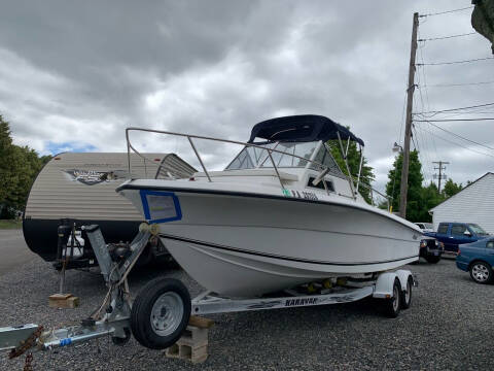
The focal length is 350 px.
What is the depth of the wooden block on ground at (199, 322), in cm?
349.4
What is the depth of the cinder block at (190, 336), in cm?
352.0
